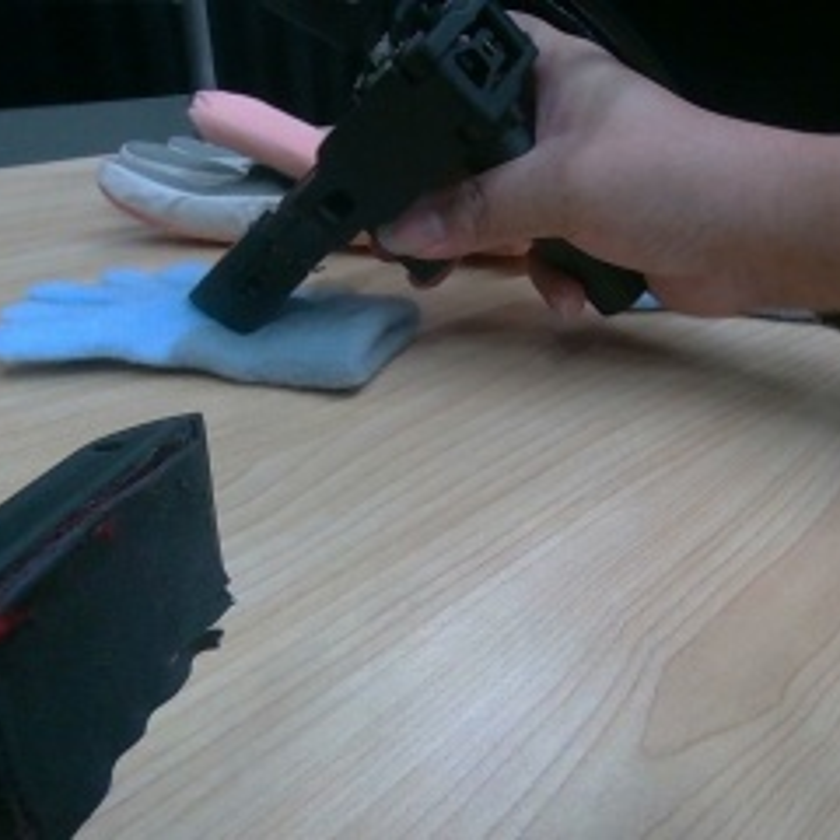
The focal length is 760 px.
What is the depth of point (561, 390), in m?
0.262
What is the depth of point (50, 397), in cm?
23.5
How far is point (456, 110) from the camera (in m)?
0.206
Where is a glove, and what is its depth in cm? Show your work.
Pixel: (197, 327)
Edges: (15, 304), (409, 339)
Size in the image = sqrt((409 - 15)^2 + (339 - 304)^2) = 396 px
Physical size ≈ 13.9 cm
Distance from the camera = focal length * physical size / size in the image = 760 * 13.9 / 396 = 26.7 cm
